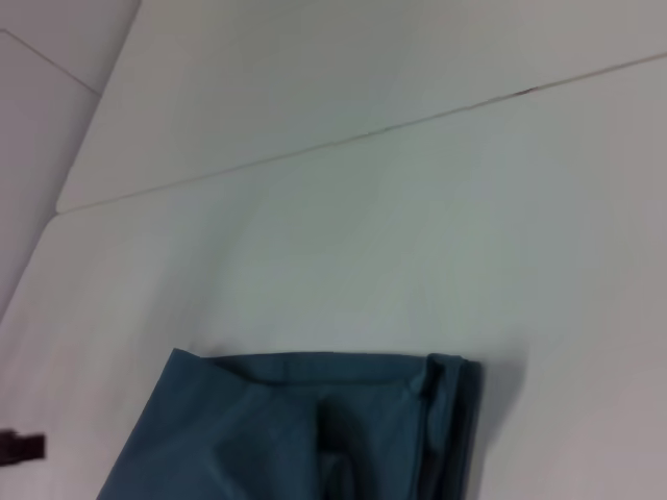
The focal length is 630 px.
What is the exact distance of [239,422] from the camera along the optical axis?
436 mm

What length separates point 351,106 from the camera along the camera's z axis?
541 mm

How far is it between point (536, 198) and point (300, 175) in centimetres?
22.8

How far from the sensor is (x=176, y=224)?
2.130 feet

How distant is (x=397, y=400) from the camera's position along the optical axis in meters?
0.37

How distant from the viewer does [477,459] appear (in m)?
0.33

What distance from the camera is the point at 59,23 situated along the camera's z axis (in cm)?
92.5

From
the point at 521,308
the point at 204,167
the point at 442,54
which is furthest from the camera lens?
the point at 204,167

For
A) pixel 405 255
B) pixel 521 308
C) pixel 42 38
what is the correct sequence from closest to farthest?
pixel 521 308 < pixel 405 255 < pixel 42 38

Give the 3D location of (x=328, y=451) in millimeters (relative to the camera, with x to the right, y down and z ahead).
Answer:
(-6, 118, 378)

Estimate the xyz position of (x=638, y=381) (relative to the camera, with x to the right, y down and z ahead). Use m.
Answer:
(0.138, 0.060, 0.295)

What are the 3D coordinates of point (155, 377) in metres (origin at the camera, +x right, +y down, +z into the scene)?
(-0.161, 0.109, 0.556)

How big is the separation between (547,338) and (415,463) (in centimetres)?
9.7

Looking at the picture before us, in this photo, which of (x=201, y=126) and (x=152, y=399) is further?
(x=201, y=126)

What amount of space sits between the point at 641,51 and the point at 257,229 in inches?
12.61

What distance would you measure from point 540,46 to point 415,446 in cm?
27.6

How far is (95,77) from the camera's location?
3.174ft

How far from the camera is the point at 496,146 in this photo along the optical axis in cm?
41.6

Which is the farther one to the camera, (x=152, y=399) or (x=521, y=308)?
(x=152, y=399)

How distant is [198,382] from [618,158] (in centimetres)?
33.4

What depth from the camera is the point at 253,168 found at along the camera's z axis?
60.0cm

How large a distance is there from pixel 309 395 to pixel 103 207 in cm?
48.1

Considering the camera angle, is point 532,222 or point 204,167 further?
point 204,167
